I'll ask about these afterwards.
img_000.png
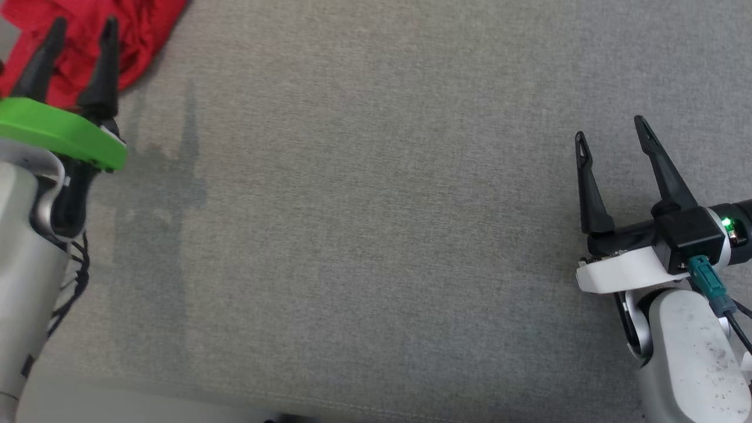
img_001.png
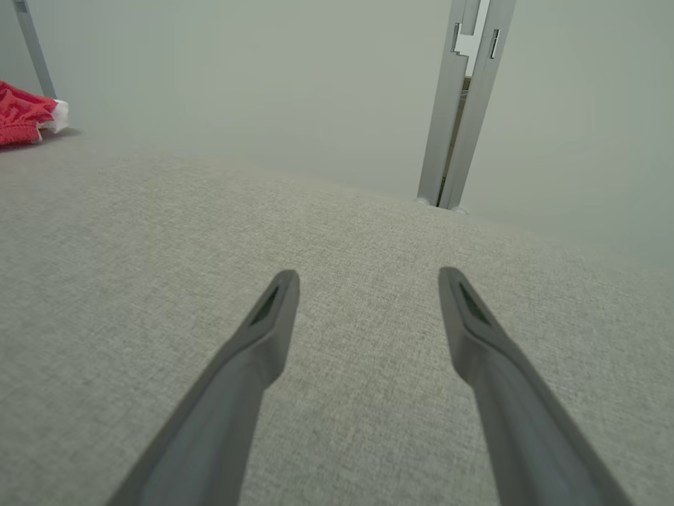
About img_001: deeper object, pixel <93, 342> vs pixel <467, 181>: pixel <467, 181>
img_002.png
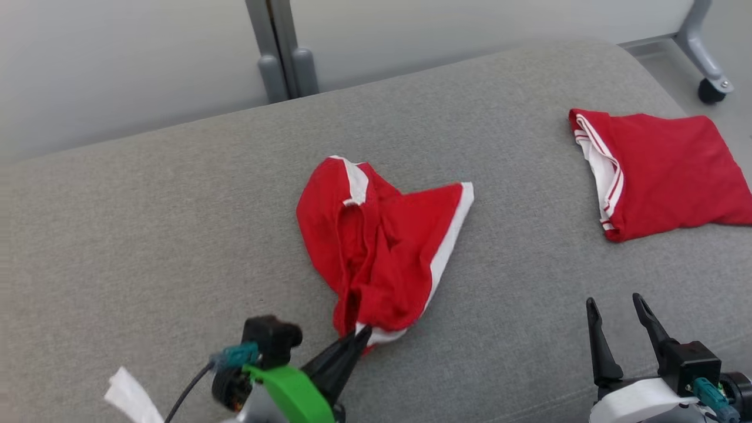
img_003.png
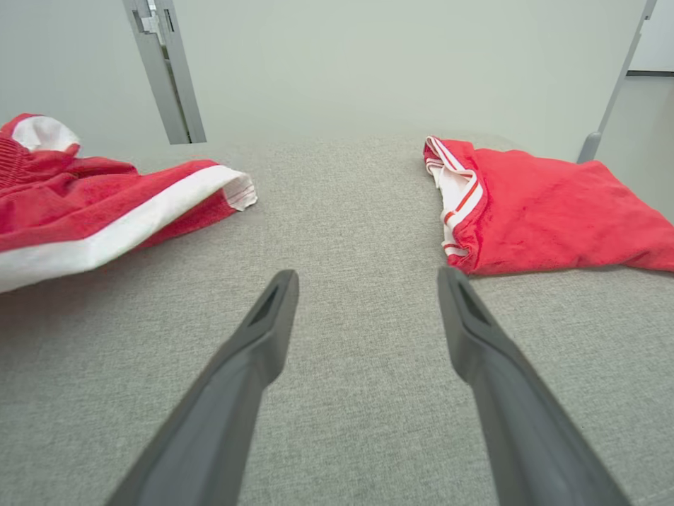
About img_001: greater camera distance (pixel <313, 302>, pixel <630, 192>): pixel <630, 192>
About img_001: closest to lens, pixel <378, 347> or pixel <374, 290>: pixel <378, 347>
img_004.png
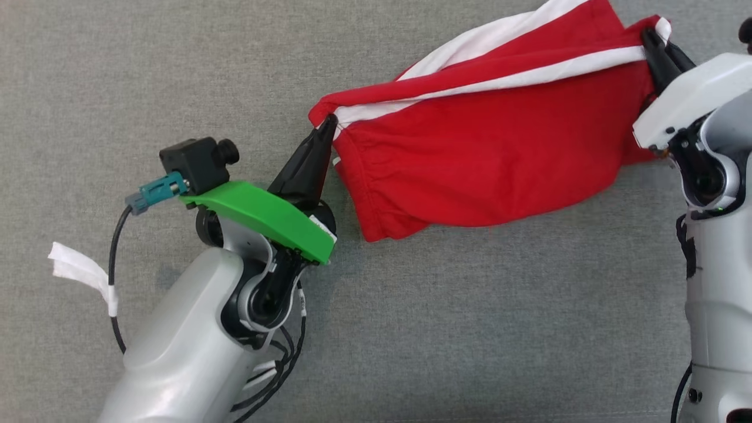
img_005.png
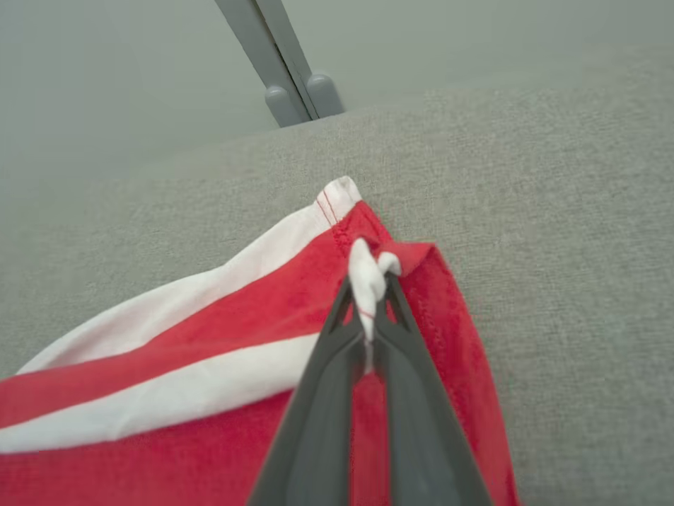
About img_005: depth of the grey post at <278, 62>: 0.498 m
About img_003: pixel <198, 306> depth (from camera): 0.226 m
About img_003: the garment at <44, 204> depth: 0.230 m
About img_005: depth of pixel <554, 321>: 0.128 m
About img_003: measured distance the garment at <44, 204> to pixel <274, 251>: 0.149 m
